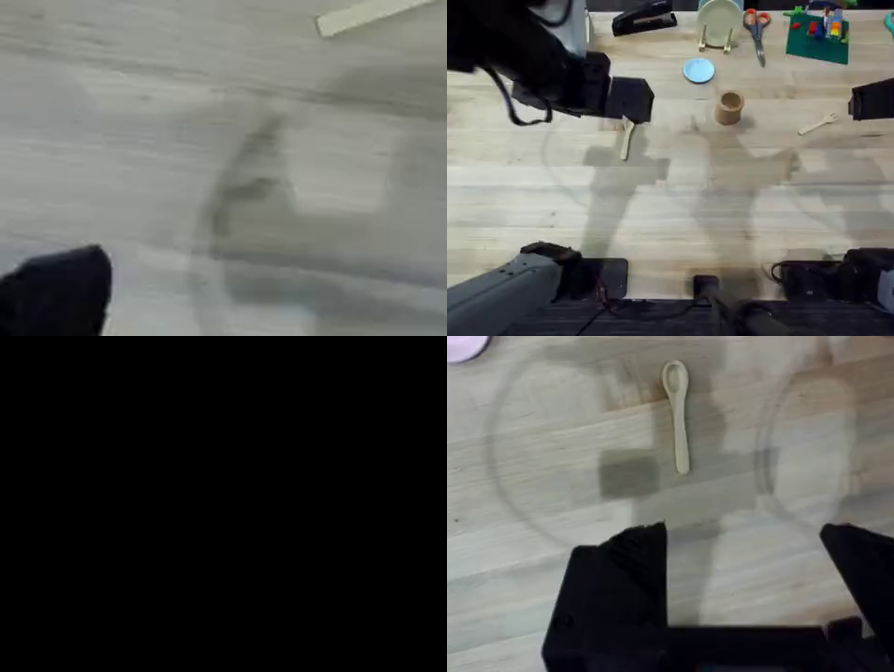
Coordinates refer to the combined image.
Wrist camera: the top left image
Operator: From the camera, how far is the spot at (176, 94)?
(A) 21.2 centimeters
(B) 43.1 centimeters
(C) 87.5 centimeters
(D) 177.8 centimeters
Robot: B
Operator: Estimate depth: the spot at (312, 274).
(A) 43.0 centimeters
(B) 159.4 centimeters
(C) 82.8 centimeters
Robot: A
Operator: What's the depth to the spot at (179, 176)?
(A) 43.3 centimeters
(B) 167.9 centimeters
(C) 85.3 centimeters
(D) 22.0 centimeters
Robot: A
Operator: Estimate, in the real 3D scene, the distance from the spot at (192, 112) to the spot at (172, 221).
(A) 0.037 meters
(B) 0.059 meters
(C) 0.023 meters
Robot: B
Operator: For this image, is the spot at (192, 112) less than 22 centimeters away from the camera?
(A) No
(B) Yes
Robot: A
